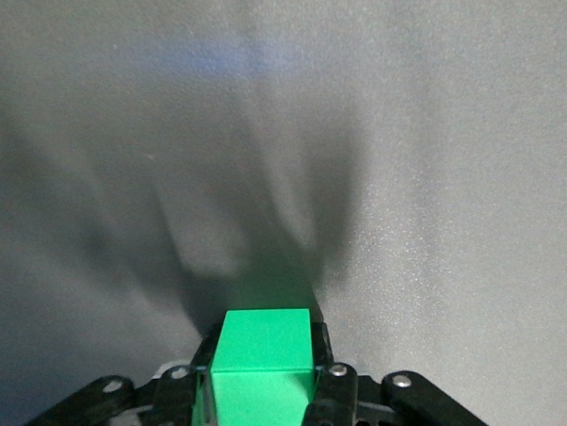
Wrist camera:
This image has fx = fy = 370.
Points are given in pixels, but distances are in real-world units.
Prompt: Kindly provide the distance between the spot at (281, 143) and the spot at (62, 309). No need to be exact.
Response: approximately 5 in

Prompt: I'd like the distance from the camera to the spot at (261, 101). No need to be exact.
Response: approximately 5 in

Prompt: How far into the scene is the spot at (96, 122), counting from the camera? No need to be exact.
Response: approximately 5 in

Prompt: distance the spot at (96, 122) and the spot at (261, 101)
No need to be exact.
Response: approximately 2 in

